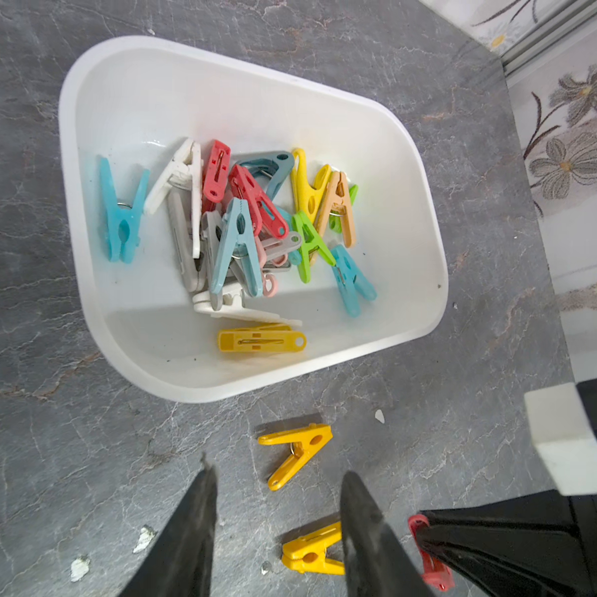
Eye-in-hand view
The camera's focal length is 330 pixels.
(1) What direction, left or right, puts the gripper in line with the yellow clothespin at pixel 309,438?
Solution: Right.
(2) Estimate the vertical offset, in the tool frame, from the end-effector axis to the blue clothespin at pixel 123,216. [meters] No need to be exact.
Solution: Up 0.04 m.
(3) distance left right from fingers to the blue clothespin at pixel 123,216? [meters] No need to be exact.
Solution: Left 0.09 m.
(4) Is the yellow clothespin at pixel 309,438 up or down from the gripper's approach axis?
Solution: Down.
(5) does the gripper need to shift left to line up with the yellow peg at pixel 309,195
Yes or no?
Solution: No.
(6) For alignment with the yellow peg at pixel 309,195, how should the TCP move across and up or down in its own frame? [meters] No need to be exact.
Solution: Right 0.03 m, up 0.04 m.
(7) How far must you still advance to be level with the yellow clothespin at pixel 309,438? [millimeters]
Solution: 99 mm.
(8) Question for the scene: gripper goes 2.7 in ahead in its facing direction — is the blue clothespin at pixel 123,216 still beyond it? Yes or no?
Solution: Yes.
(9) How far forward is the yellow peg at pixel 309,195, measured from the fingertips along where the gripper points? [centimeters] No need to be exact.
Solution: 20 cm.
